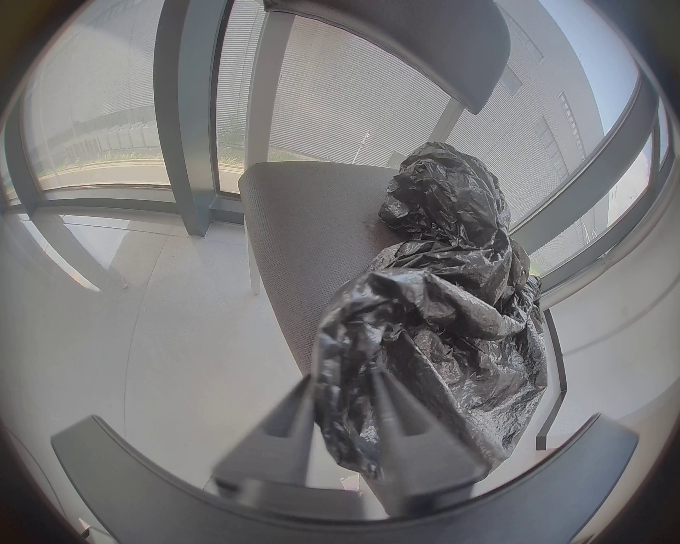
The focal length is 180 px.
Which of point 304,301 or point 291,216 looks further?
point 291,216

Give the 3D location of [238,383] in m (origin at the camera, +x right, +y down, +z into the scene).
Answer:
(-0.265, 0.285, 0.394)

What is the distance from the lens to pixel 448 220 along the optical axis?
15.1 centimetres

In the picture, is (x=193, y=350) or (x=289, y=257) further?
(x=193, y=350)

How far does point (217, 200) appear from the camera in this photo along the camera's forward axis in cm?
54.8

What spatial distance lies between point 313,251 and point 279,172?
0.107m

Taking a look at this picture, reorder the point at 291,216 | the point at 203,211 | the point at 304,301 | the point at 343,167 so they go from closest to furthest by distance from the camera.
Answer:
the point at 304,301
the point at 291,216
the point at 343,167
the point at 203,211

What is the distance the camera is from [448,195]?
0.490 ft

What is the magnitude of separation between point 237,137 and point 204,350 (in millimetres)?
609

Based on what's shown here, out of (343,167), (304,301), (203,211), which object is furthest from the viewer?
(203,211)

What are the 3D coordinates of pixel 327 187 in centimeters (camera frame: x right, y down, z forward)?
(-1.3, -9.2, 18.4)

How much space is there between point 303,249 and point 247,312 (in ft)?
1.479

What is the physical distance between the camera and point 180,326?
39.6 centimetres

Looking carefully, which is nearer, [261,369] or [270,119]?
[270,119]

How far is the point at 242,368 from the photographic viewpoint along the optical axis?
416 millimetres

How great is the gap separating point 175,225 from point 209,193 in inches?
7.95

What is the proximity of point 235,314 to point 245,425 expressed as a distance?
0.305 meters

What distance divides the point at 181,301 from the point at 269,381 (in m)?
0.345

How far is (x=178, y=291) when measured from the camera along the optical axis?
1.423 feet

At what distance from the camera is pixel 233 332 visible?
1.486 feet

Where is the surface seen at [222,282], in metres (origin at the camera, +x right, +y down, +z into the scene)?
(-0.362, 0.026, 0.504)

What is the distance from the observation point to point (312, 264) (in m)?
0.134

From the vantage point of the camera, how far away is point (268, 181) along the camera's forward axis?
168mm
